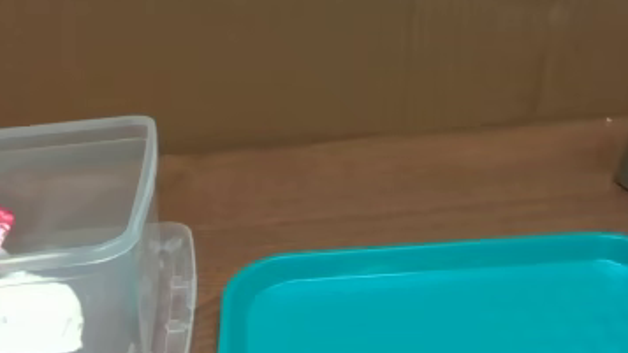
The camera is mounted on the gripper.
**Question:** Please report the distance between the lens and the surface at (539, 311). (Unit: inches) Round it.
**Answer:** 14

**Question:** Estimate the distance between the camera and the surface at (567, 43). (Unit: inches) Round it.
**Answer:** 24

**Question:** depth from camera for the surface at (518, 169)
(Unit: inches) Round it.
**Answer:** 22

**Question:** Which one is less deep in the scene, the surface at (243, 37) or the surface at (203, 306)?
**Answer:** surface at (203, 306)

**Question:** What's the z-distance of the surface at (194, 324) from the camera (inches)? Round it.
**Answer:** 14

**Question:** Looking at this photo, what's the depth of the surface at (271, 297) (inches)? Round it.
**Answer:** 15

